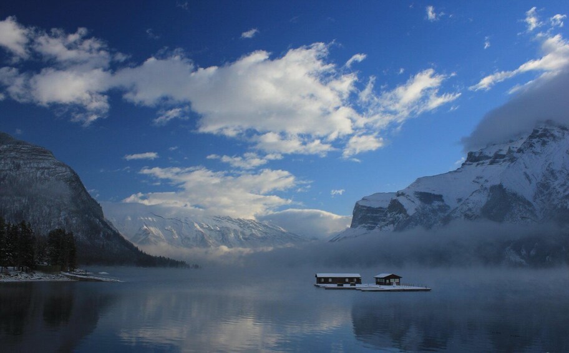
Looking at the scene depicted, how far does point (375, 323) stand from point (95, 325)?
42.4 metres

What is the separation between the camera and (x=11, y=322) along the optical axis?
60438mm

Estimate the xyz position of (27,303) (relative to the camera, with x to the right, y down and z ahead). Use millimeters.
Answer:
(-44903, 22260, 79875)

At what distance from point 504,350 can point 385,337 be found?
14.5 m

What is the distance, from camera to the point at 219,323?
70.6 m

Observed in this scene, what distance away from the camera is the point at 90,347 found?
161 ft

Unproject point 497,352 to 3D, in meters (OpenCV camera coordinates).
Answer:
(24.58, 20.23, 52.69)

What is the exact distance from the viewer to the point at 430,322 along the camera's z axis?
249 feet

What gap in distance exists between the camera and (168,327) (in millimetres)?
66062

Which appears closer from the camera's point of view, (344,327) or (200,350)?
(200,350)

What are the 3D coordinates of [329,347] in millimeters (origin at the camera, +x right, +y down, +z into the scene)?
(5314, 20085, 53656)

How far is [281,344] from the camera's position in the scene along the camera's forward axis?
54.8 m

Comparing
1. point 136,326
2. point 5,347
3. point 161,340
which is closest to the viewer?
point 5,347

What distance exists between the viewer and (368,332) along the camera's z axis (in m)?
64.8

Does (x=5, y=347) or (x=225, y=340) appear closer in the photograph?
(x=5, y=347)

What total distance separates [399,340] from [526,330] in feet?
75.2

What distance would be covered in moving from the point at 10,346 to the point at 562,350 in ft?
202

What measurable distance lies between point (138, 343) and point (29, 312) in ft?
93.6

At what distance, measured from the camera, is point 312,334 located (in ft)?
204

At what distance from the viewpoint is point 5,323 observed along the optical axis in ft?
194

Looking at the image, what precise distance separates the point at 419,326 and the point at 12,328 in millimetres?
56957

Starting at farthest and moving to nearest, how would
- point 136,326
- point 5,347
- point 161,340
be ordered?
point 136,326 → point 161,340 → point 5,347

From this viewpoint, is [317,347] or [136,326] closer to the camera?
[317,347]
